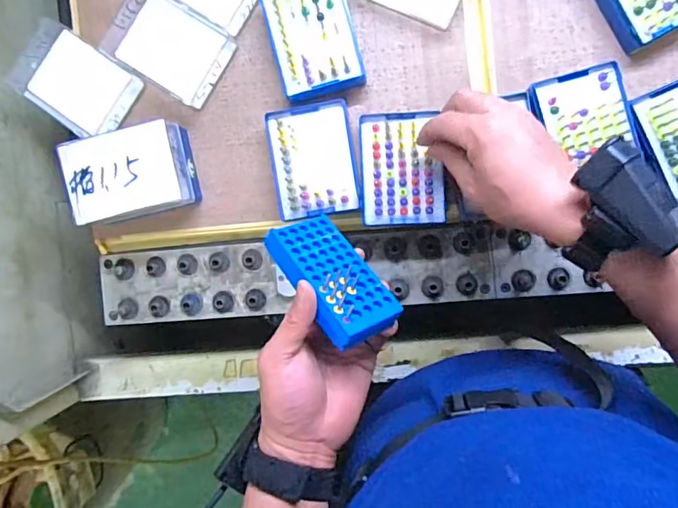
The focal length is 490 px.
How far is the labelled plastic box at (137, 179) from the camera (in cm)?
47.4
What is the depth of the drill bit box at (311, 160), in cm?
47.2
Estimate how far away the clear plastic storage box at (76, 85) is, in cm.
48.7
